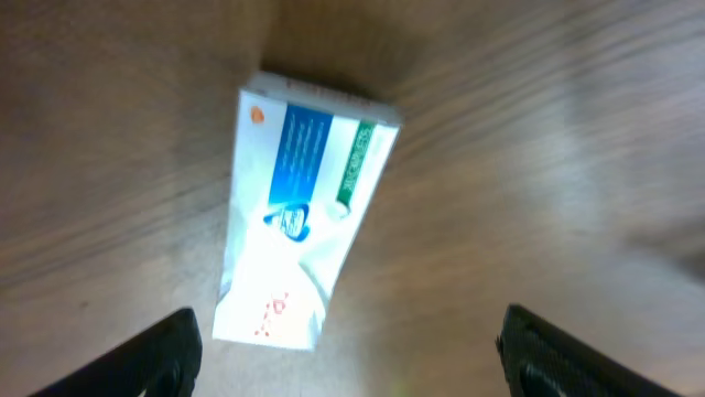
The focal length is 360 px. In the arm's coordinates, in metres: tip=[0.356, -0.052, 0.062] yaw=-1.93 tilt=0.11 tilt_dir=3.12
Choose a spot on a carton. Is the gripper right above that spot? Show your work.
Carton: pixel (303, 210)
Spot straight below the gripper: (346, 223)
Gap right in the picture ≈ -0.016 m
Gap up in the picture ≈ 0.008 m
Picture right, in the arm's axes = (cos(yaw), sin(yaw)) = (cos(-1.93), sin(-1.93)) = (-0.352, -0.936)
Picture up, in the arm's axes = (-sin(yaw), cos(yaw)) = (0.936, -0.352)
Move = gap right × picture right + gap up × picture up = -0.016 × (-0.352, -0.936) + 0.008 × (0.936, -0.352) = (0.013, 0.012) m
Goal = tip + move = (0.356, -0.052) + (0.013, 0.012) = (0.369, -0.040) m
Distance to move = √(0.013² + 0.012²) = 0.018 m
Lined up (within 0.02 m)? 0.018 < 0.02, so yes
